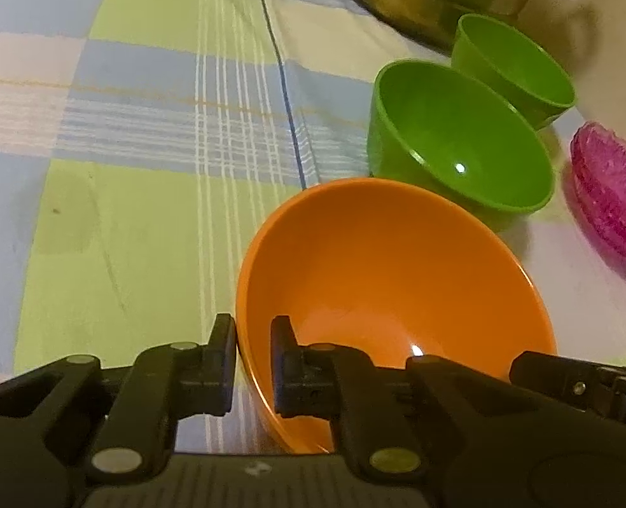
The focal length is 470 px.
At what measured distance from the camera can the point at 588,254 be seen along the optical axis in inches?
16.22

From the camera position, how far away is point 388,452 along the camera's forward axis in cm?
6.6

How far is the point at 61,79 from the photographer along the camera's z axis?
0.315m

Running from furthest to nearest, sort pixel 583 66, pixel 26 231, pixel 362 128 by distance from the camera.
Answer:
pixel 583 66
pixel 362 128
pixel 26 231

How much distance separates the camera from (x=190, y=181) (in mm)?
306

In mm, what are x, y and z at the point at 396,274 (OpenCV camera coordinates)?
(43, 11, 243)

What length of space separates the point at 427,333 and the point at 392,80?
0.188 metres

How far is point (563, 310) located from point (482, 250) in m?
0.190

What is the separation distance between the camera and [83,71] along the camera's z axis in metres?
0.327

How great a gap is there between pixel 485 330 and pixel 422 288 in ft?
0.131

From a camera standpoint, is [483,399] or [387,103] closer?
[483,399]

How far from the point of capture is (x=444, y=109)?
1.204 feet

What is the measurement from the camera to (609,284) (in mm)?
399

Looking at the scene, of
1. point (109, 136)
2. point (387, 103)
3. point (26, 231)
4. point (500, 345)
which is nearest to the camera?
point (500, 345)

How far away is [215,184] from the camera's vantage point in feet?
1.028

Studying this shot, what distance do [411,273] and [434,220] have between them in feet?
0.099

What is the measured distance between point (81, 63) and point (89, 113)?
6.4 centimetres

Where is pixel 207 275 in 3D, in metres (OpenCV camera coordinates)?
(-0.062, 0.013, 0.273)

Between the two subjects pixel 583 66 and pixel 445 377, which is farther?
pixel 583 66

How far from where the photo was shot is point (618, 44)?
0.527 metres

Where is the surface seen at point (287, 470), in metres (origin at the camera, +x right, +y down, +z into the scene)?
(-0.003, 0.031, 0.062)

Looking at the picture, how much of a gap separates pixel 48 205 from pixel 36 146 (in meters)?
0.052
